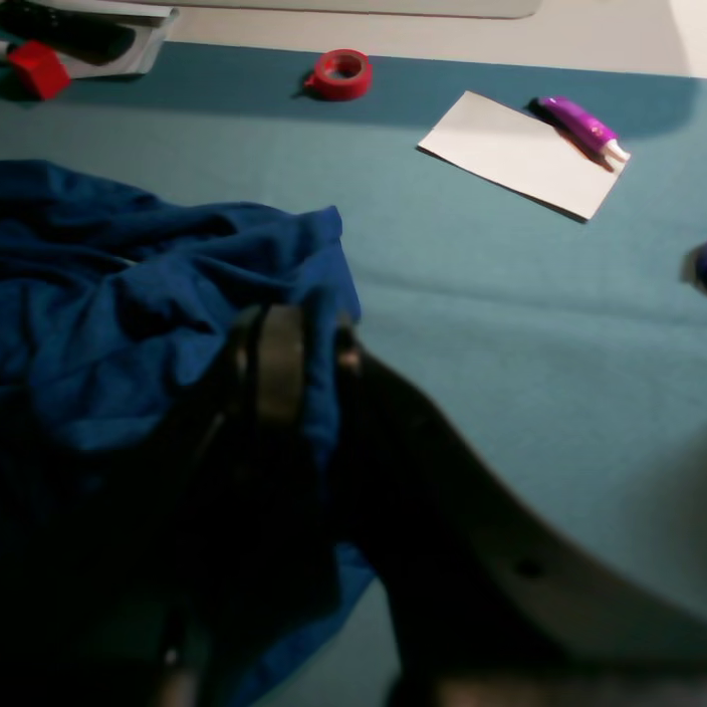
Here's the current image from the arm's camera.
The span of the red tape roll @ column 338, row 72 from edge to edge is 0.050 meters.
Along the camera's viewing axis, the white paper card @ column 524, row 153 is 0.404 meters out.
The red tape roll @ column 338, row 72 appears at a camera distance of 0.455 meters.
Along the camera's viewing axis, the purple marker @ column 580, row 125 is 0.401 meters out.
